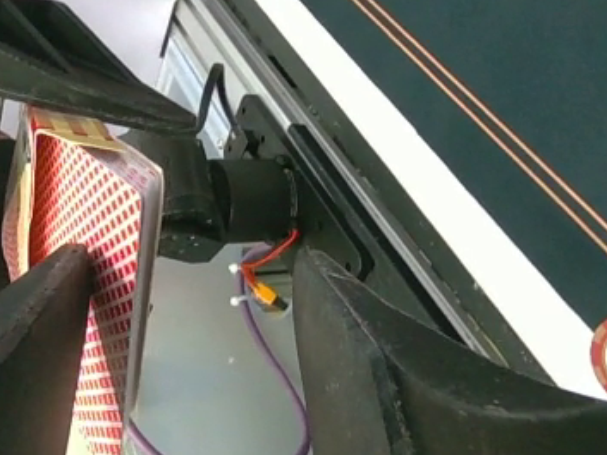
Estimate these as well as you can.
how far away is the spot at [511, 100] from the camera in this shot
About 0.350 meters from the camera.
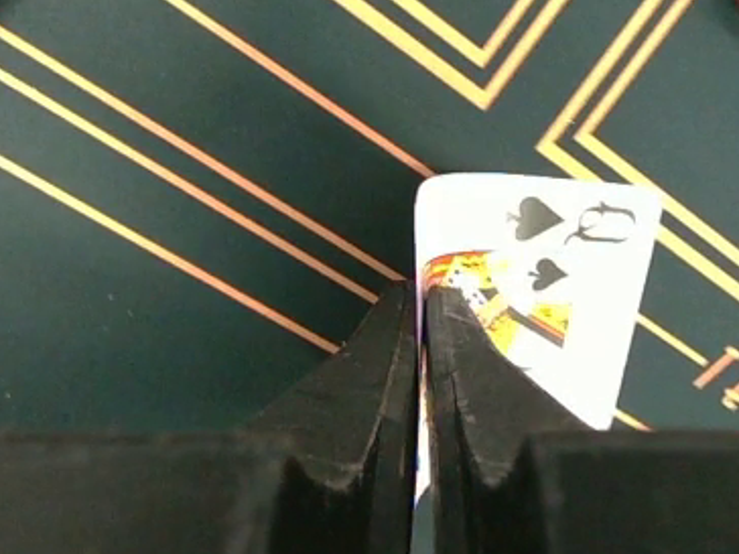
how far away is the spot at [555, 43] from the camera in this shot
About 0.145 meters from the camera.
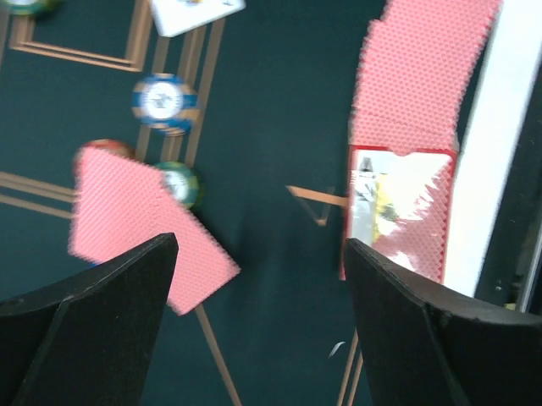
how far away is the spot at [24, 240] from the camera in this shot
About 0.274 meters from the camera.
